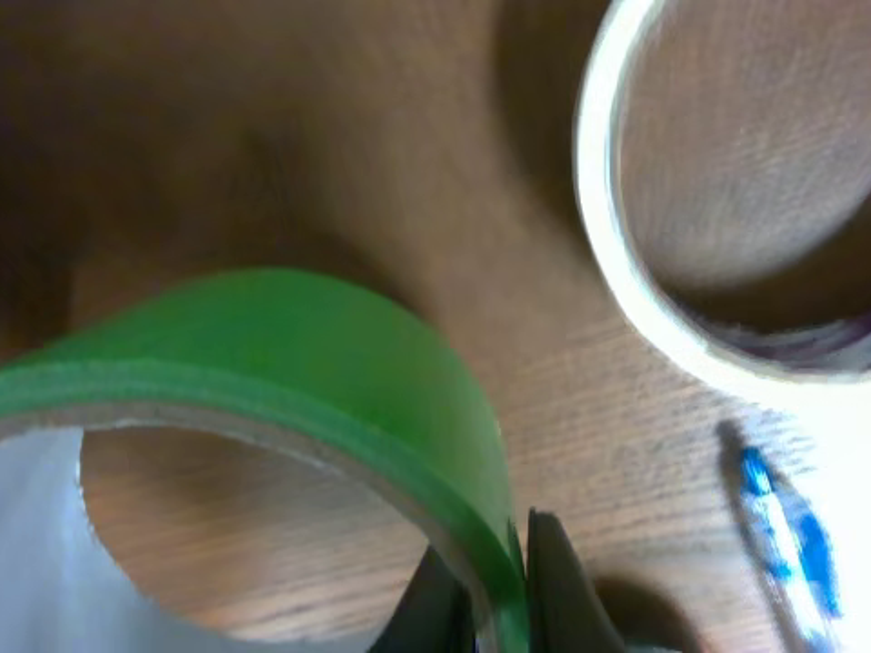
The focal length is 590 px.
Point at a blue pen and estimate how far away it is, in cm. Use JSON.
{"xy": [792, 546], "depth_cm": 13.6}
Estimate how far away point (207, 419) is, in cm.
6.5
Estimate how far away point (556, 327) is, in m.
0.132
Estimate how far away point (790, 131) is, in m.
0.116
